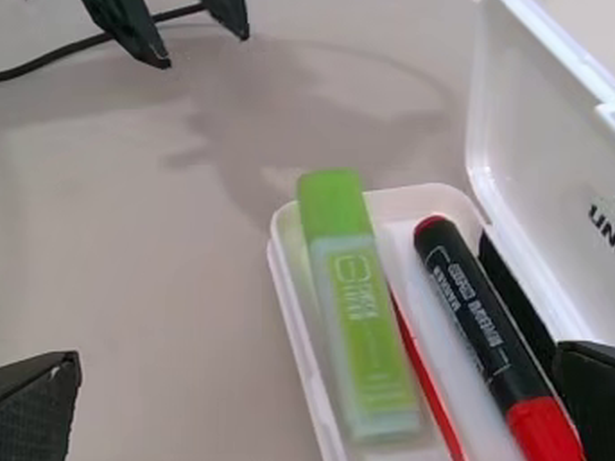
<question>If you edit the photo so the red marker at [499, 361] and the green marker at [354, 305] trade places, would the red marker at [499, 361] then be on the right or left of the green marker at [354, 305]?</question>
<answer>left</answer>
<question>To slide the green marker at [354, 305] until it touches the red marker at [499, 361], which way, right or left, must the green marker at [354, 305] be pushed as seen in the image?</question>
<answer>right</answer>
